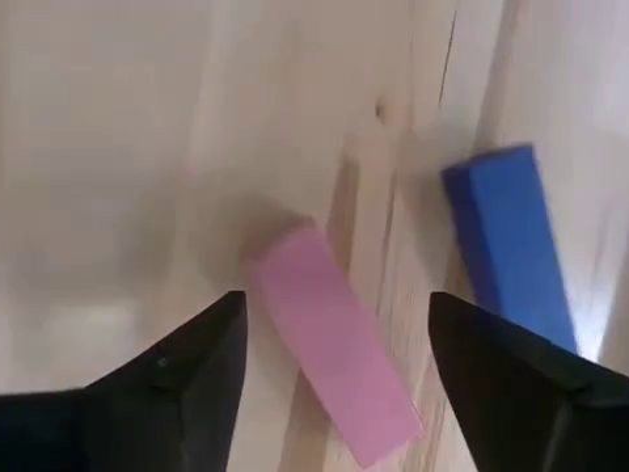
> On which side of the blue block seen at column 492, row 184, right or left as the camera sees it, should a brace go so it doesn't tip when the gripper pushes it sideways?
Right
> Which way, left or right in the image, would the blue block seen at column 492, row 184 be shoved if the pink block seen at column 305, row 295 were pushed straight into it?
Right
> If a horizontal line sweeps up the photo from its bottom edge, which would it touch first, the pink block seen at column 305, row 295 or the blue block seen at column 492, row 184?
The pink block
